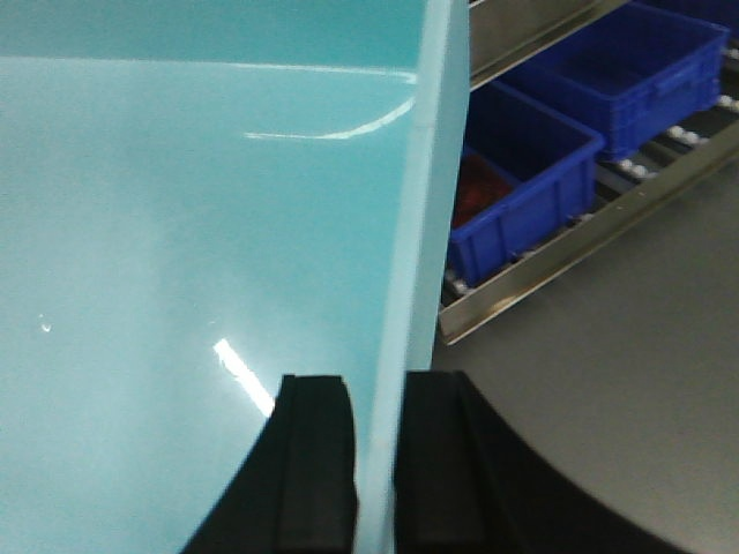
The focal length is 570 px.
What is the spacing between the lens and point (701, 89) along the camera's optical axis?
142.6 centimetres

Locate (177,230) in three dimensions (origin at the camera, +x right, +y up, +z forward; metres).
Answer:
(-0.073, 0.011, 0.220)

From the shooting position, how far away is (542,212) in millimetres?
1239

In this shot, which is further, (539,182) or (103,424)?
(539,182)

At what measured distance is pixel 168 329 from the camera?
0.213 meters

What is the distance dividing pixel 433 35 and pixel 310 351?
4.46 inches

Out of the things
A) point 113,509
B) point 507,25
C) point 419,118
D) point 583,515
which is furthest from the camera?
point 507,25

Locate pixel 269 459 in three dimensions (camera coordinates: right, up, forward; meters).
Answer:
(-0.015, -0.030, 0.085)

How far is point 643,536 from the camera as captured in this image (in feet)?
0.215

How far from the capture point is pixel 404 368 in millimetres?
109

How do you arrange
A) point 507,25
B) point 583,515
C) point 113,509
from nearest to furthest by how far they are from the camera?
point 583,515, point 113,509, point 507,25

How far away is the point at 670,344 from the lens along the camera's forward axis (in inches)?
42.45

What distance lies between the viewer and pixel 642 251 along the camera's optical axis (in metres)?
1.263

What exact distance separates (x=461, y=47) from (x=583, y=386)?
3.258ft

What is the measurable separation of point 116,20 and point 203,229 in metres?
0.087

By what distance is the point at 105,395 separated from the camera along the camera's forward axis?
0.209 metres

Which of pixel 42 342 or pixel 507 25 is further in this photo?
pixel 507 25

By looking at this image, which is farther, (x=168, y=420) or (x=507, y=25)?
(x=507, y=25)

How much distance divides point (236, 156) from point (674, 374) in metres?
1.056

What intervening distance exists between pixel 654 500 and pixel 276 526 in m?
1.073

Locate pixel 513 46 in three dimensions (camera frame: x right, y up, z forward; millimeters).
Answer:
(254, 373, 1012)

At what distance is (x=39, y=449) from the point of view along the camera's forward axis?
20.9cm

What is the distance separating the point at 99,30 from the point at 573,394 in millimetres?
1018
